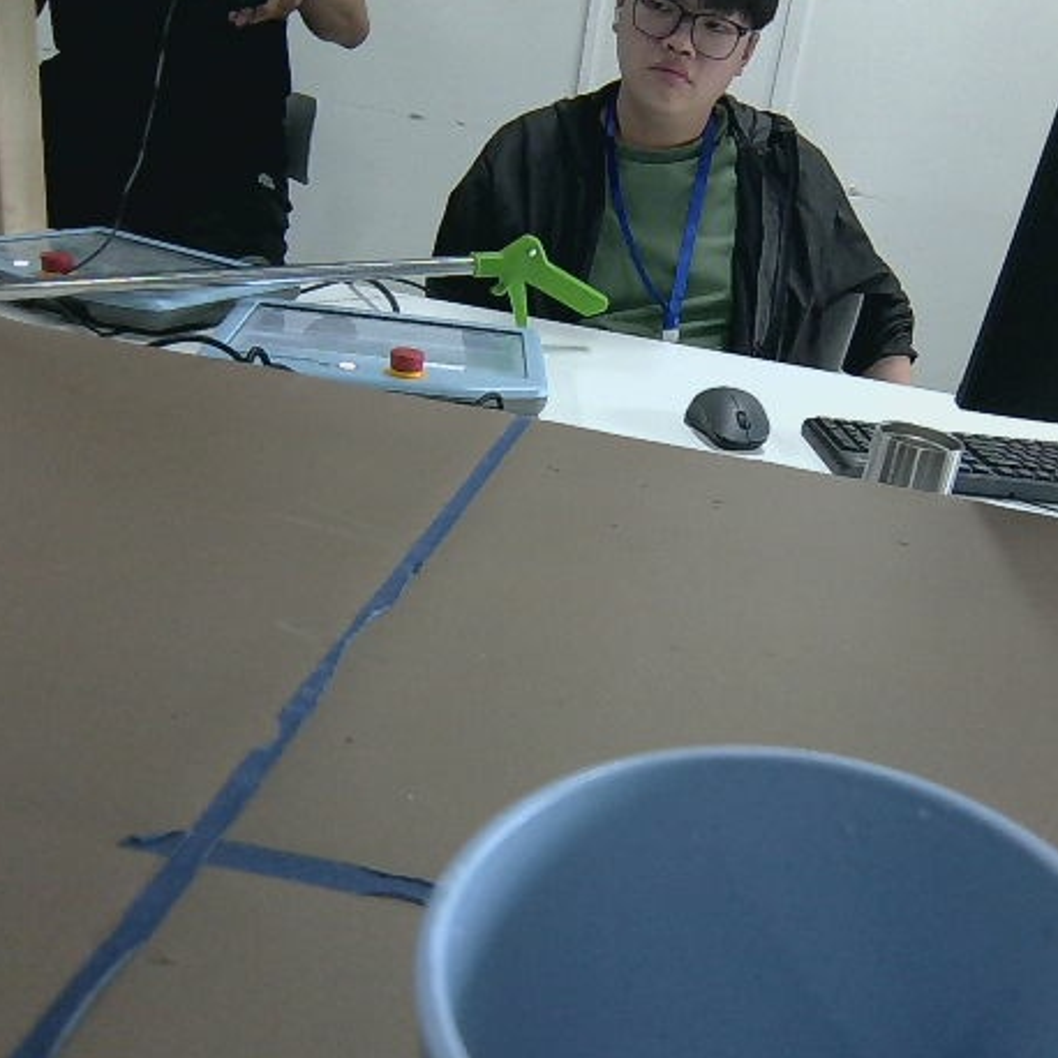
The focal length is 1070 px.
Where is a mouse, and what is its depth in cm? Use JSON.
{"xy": [728, 416], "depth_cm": 99.7}
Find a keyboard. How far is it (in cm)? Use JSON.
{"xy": [1047, 467], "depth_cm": 102.4}
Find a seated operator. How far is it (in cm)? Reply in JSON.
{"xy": [677, 174], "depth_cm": 137.5}
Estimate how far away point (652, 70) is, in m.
1.308
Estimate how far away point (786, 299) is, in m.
1.405
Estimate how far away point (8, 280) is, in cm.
95.8
